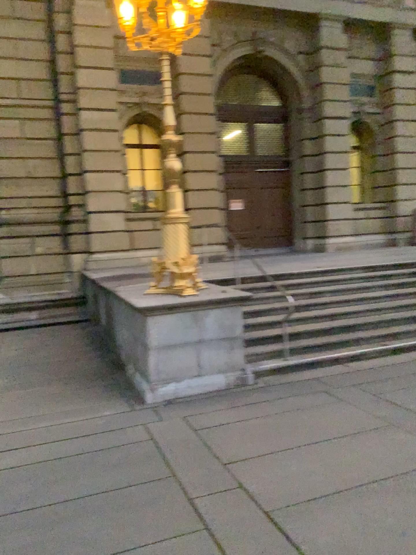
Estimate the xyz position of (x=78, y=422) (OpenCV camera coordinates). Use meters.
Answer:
(-1.31, 1.53, 4.68)

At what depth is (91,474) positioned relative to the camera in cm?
362

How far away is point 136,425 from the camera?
180 inches

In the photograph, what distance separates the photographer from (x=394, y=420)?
14.0 feet

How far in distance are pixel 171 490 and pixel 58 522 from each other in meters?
0.79

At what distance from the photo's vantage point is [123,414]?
4863mm

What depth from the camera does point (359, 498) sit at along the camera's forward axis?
3086 millimetres

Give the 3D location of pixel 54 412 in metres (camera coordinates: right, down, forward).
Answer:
(-1.65, 1.51, 4.97)

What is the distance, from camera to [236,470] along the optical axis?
3576 mm

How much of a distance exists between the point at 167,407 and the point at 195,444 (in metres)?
0.98

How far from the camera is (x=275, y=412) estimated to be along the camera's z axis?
469 centimetres

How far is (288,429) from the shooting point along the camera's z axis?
427 centimetres

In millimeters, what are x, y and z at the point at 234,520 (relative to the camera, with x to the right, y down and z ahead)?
(172, 1593, 2953)

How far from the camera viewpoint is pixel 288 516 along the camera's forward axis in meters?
2.95
